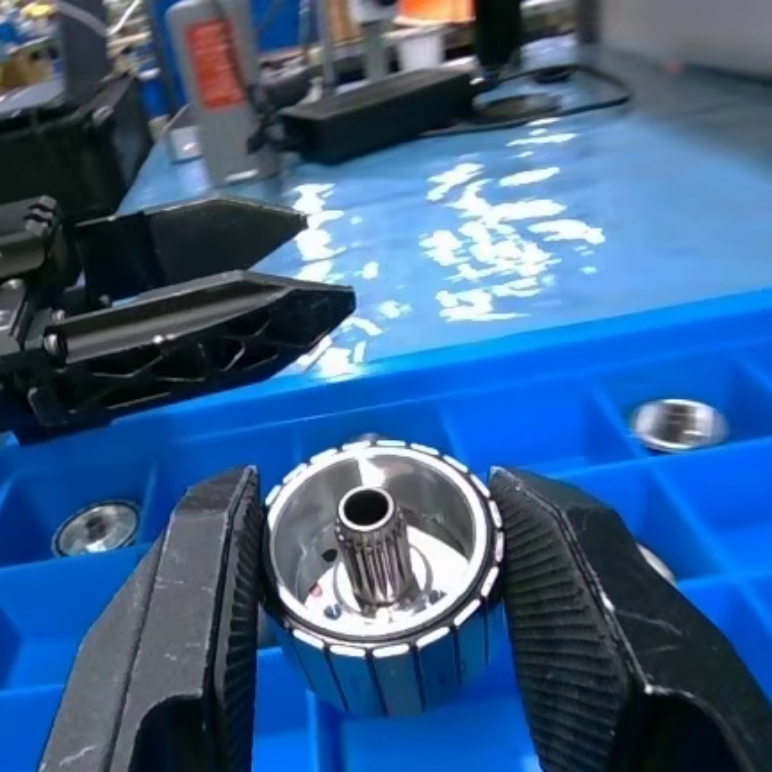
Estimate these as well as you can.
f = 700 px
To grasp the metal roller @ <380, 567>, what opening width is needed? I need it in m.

Probably around 0.029 meters.

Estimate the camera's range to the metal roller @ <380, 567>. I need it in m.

That's 0.089 meters.

